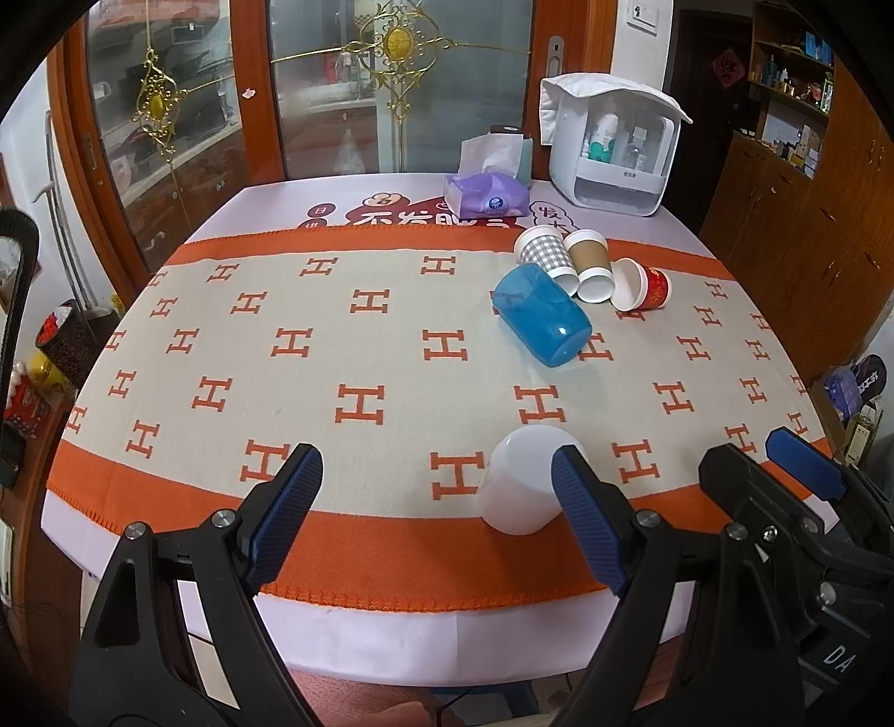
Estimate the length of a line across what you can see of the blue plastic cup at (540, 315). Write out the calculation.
True size: about 7.0 cm
Endpoints: (518, 336), (565, 292)
Apparent size = sqrt((565 - 518)^2 + (336 - 292)^2) = 64 px
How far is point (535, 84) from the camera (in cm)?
60.0
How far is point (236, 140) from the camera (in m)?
1.580
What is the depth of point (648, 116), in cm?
49.5
